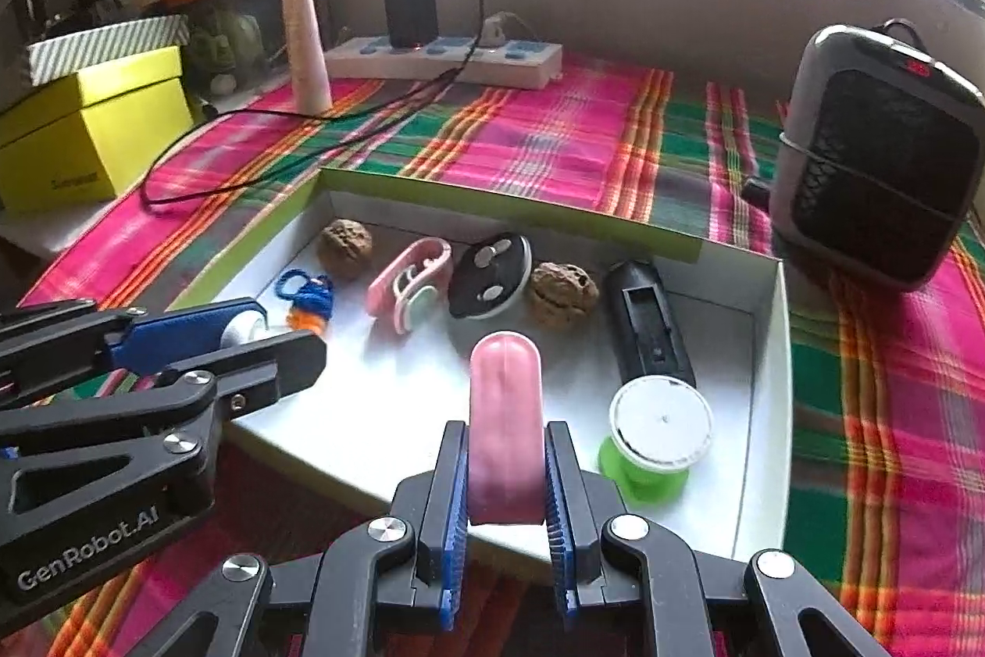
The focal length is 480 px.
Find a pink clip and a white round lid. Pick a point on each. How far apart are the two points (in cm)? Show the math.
Pink clip: at (415, 280), depth ~ 20.5 cm
White round lid: at (662, 420), depth ~ 14.0 cm
Gap in the image plane ~ 9.9 cm
Depth gap = 20.5 - 14.0 = 6.5 cm
Total distance = sqrt(gap in the image plane**2 + depth gap**2) = sqrt(9.9**2 + 6.5**2) = 11.8 cm
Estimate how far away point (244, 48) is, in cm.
45.3
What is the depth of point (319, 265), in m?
0.242
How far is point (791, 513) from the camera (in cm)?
14.4
